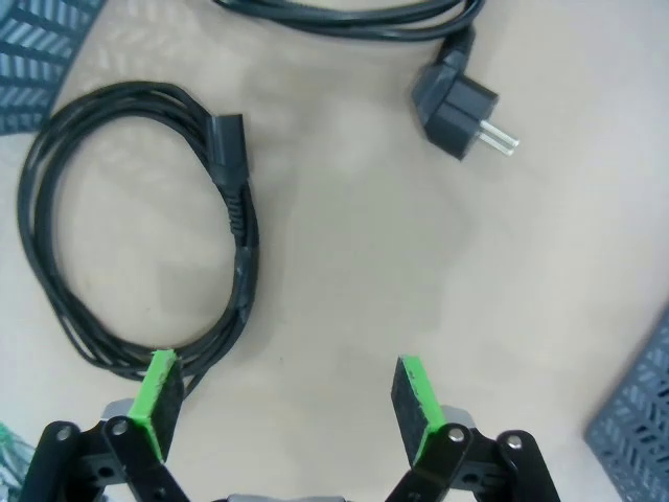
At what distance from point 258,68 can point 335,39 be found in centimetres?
4.1

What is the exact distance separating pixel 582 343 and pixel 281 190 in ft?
0.709

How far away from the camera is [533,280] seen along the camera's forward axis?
0.660 feet

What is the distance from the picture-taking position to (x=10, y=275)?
0.646ft

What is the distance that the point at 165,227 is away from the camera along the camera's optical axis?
0.625 feet

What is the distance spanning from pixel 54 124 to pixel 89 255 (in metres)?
0.081

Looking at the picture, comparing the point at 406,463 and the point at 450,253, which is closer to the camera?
the point at 450,253

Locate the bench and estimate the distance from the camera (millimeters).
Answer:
(345, 263), 197 millimeters

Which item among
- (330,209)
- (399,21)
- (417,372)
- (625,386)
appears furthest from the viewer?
(625,386)

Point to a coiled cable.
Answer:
[235,224]

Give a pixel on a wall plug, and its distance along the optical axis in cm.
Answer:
(460, 110), 14.8 cm

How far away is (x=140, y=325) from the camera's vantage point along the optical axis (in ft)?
0.675

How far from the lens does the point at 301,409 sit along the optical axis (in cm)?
22.1

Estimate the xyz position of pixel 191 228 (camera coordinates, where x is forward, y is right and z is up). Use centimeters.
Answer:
(19.1, -7.6, 1.7)

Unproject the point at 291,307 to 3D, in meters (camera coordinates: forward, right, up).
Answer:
(0.203, -0.024, -0.026)

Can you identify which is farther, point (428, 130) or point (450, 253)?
point (450, 253)

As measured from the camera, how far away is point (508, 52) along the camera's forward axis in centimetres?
16.7

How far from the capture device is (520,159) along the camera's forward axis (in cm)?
18.3

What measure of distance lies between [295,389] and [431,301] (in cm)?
9.5

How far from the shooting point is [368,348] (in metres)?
0.211
